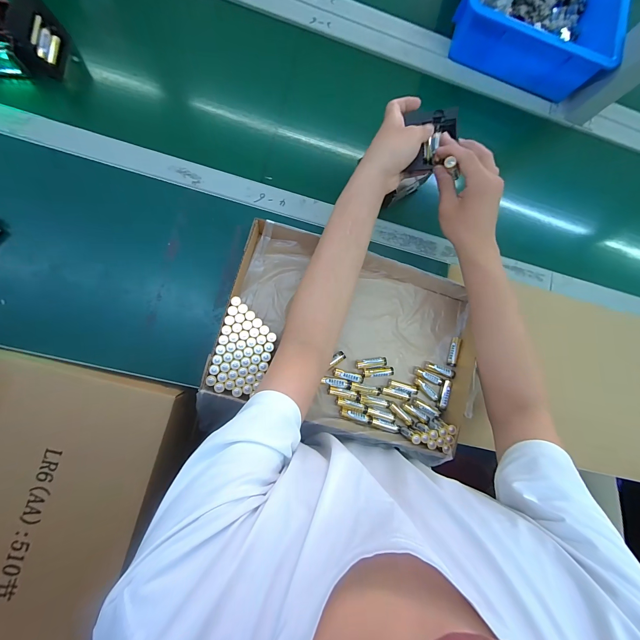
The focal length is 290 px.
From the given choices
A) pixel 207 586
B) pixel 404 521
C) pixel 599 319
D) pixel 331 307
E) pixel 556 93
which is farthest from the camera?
pixel 599 319

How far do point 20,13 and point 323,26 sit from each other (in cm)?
45.1

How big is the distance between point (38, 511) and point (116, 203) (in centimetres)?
43.4

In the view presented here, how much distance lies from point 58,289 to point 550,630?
0.636m

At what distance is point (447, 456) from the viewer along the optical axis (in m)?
0.426

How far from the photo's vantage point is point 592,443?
629 millimetres

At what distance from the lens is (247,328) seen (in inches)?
15.84

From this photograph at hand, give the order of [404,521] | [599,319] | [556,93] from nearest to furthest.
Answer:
[404,521] → [556,93] → [599,319]

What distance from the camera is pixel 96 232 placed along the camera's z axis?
431 mm

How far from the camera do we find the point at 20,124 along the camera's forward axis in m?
0.438

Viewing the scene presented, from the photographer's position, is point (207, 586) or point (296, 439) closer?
point (207, 586)

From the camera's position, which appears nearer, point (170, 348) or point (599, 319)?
point (170, 348)

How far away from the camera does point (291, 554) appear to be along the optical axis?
0.205 meters

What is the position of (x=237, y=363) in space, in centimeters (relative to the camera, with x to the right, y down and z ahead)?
(-11.4, 6.1, 39.8)

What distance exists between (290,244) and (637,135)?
0.789 metres

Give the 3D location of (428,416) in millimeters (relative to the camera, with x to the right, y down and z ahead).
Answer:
(177, 157, 468)

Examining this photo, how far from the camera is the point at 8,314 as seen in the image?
0.415 meters

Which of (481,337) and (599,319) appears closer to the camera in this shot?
(481,337)

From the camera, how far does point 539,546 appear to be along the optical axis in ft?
0.787

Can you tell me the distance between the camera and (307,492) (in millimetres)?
253

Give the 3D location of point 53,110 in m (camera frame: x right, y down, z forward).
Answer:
(-0.464, -0.364, 0.499)

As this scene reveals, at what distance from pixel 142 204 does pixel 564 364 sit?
927 millimetres

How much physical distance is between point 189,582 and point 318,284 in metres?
0.305
